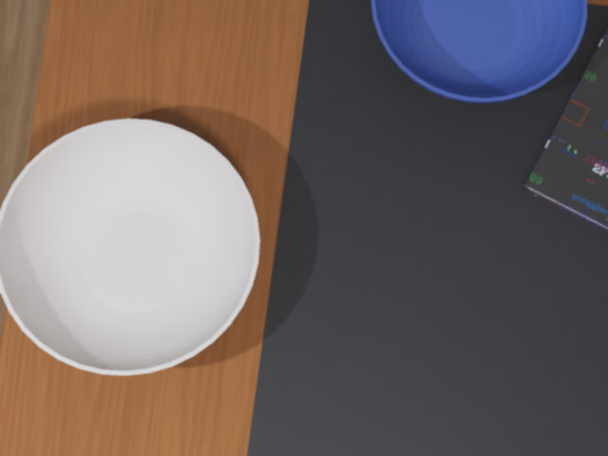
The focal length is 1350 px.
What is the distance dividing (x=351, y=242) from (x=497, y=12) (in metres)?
0.224

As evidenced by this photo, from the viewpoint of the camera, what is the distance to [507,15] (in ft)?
3.546

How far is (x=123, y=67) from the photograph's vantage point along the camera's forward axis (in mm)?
1071

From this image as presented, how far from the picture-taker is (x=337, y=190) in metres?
1.044

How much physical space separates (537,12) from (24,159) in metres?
0.993

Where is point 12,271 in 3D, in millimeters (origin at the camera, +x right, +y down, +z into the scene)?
(-213, 32, 985)

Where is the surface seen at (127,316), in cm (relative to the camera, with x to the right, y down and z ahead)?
(-13.2, 6.7, 101.2)

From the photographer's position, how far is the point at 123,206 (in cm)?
103.5

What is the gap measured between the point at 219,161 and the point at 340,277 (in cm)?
12.8

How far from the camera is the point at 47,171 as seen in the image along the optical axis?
3.297 feet

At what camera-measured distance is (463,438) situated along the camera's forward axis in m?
0.992

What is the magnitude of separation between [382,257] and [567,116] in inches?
7.25

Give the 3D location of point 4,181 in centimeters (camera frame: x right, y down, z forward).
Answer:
(-41.7, -6.4, 187.2)

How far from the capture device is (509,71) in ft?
3.488

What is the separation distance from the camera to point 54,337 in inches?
38.46

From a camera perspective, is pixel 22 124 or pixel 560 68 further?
pixel 22 124

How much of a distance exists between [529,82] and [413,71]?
90 millimetres

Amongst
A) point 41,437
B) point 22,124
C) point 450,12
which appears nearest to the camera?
point 41,437

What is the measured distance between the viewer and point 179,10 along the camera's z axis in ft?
3.561

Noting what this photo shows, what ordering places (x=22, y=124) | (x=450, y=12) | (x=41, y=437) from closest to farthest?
(x=41, y=437)
(x=450, y=12)
(x=22, y=124)

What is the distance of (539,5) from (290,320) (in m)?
0.324

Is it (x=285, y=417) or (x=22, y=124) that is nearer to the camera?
(x=285, y=417)
